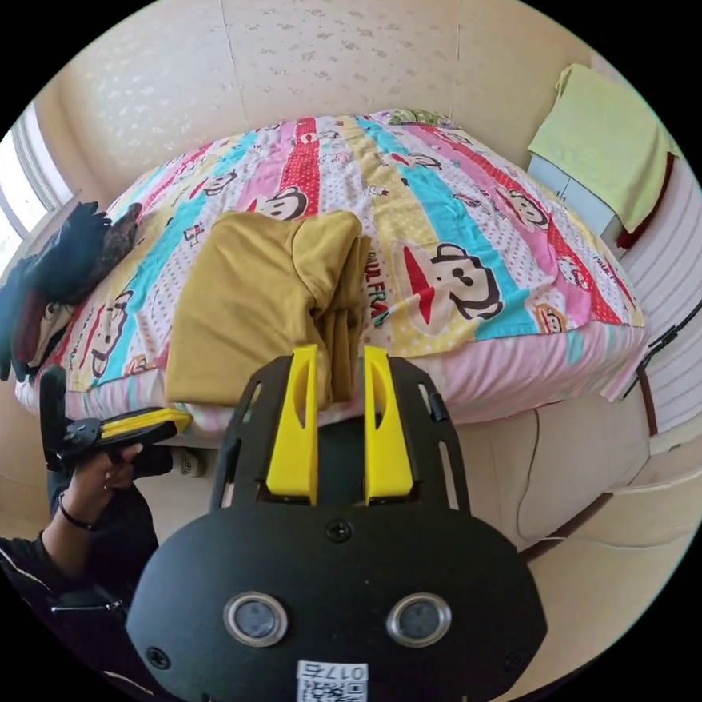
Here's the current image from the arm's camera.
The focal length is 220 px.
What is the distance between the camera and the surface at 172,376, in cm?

24.6

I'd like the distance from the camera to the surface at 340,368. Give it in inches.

9.7

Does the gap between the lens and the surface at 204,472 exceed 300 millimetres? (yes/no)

Yes.

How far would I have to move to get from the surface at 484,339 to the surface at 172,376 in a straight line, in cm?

42.8

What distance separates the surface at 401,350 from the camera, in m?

0.268

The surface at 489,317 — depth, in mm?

272

